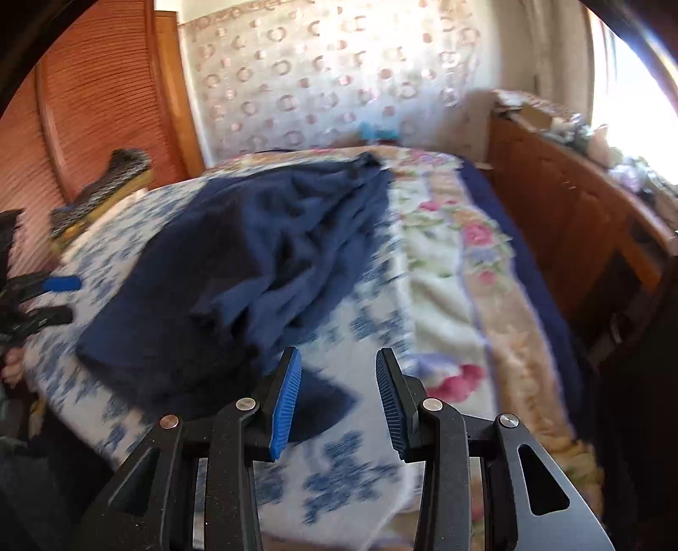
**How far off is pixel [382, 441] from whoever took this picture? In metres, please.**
0.127 m

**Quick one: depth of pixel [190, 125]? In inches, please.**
68.0 in

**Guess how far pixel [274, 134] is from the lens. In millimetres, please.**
1882 mm

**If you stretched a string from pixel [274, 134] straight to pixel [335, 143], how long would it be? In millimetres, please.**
527 mm

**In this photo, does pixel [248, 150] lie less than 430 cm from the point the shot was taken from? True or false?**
true

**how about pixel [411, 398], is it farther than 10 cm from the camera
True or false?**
false

